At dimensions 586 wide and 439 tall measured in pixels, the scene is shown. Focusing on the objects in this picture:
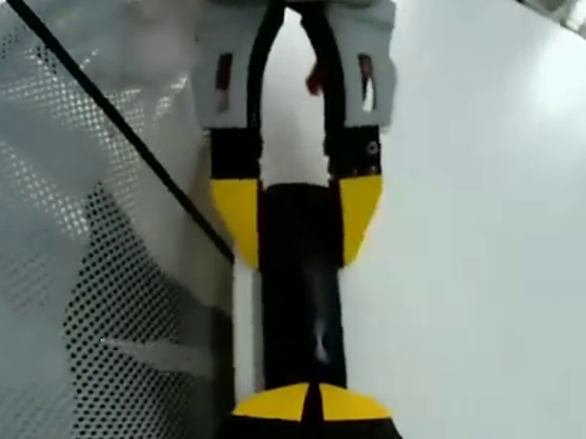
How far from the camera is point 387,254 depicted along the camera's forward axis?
0.159 metres

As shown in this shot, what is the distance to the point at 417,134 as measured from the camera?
0.661 feet

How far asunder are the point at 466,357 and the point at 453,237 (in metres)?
0.072

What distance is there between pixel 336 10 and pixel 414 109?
13.4 centimetres

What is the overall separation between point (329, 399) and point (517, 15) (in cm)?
76.1

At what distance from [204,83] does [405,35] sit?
27.1 centimetres

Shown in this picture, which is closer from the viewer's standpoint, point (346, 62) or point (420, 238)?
point (346, 62)

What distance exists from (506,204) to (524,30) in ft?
1.586

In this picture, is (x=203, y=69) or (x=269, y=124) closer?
(x=203, y=69)

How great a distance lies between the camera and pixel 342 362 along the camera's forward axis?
12.1 centimetres

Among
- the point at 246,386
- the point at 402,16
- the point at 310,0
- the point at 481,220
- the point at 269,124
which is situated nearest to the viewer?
the point at 310,0

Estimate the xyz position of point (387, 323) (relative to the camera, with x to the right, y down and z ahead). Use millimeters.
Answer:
(47, 52, 141)

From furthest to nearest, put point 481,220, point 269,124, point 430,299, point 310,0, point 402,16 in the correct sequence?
point 402,16
point 269,124
point 481,220
point 430,299
point 310,0

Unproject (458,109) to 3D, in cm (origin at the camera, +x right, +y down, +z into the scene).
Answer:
(13.9, -9.6, 21.8)

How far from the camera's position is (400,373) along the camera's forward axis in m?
0.129

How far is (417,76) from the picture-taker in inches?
9.30

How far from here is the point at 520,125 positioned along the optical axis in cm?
21.8

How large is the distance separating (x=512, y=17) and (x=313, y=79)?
22.59 inches

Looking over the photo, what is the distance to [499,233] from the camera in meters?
0.165

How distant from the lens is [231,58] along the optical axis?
0.366 ft

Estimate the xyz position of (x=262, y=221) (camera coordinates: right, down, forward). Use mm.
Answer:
(-15, 1, 144)

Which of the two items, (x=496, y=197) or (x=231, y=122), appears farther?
(x=496, y=197)

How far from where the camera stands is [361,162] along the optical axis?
4.98 inches
